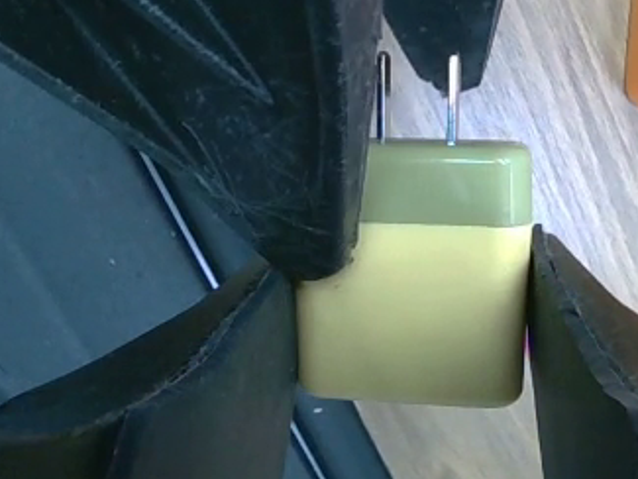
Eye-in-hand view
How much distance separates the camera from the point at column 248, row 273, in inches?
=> 5.0
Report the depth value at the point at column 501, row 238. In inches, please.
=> 4.7
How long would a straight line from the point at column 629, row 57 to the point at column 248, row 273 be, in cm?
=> 16.7
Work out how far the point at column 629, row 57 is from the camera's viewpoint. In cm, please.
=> 23.4
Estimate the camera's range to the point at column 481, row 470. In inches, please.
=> 10.7
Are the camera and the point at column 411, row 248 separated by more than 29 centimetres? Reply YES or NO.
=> NO
